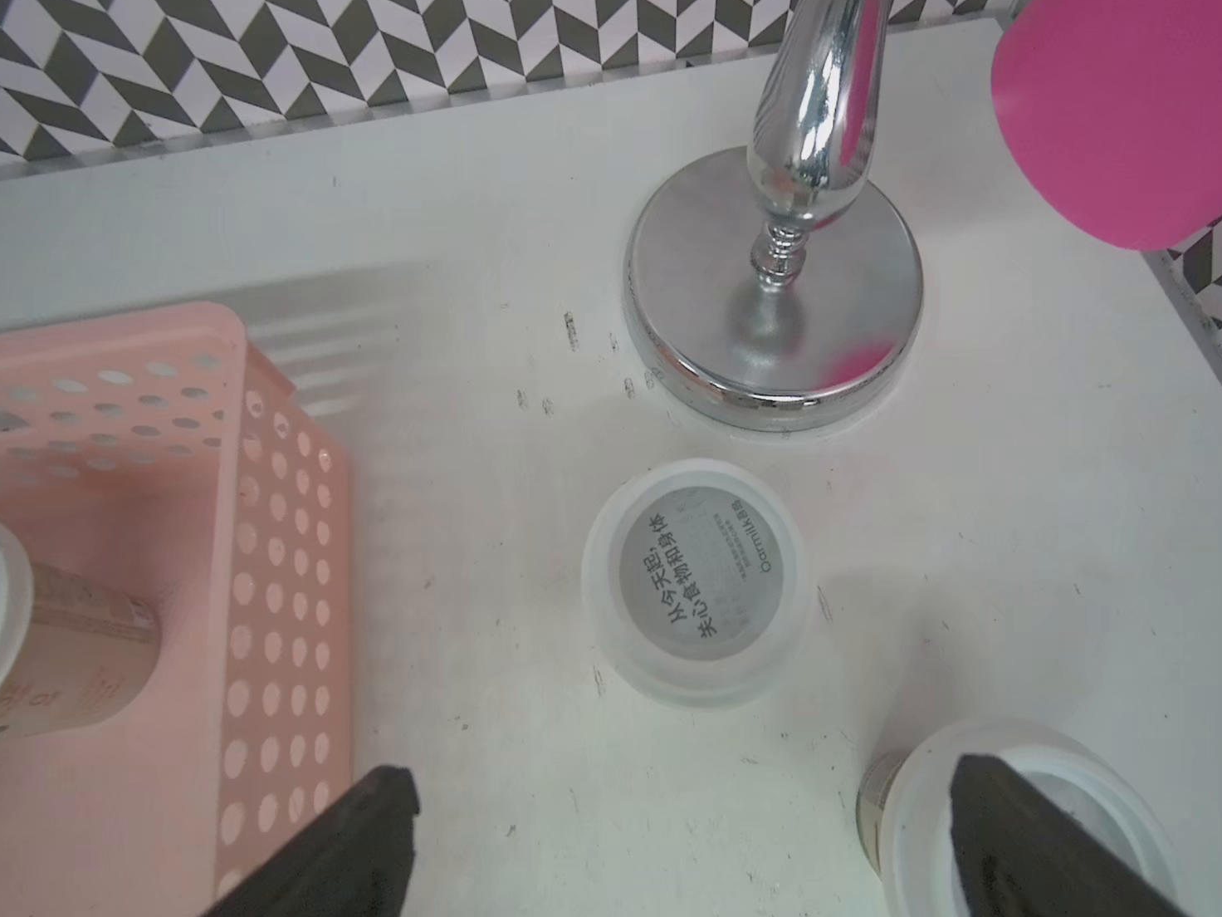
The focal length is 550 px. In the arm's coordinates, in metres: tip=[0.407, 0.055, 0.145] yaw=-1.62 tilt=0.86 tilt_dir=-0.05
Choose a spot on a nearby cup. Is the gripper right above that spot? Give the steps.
Nearby cup: at (917, 829)
Going straight down, the gripper lands at: (652, 744)
Gap right in the image ≈ 0.070 m
Gap up in the image ≈ -0.016 m
Image right, in the arm's axes = (cos(yaw), sin(yaw)) = (cos(-1.62), sin(-1.62)) = (-0.049, -0.999)
Image up, in the arm's axes = (-sin(yaw), cos(yaw)) = (0.999, -0.049)
Move = gap right × image right + gap up × image up = 0.070 × (-0.049, -0.999) + (-0.016) × (0.999, -0.049) = (-0.019, -0.069) m
Goal = tip + move = (0.407, 0.055) + (-0.019, -0.069) = (0.388, -0.014) m
Length of the move = √((-0.019)² + (-0.069)²) = 0.072 m
Lined up (within 0.02 m)? 0.072 ≥ 0.02, so no
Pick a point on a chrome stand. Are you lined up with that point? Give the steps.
Chrome stand: at (771, 320)
Going straight down, the gripper lands at: (652, 744)
Gap right in the image ≈ 0.056 m
Gap up in the image ≈ 0.173 m
Image right, in the arm's axes = (cos(yaw), sin(yaw)) = (cos(-1.62), sin(-1.62)) = (-0.049, -0.999)
Image up, in the arm's axes = (-sin(yaw), cos(yaw)) = (0.999, -0.049)
Move = gap right × image right + gap up × image up = 0.056 × (-0.049, -0.999) + 0.173 × (0.999, -0.049) = (0.170, -0.064) m
Goal = tip + move = (0.407, 0.055) + (0.170, -0.064) = (0.577, -0.009) m
Length of the move = √(0.170² + (-0.064)²) = 0.182 m
Lined up (within 0.02 m)? 0.182 ≥ 0.02, so no
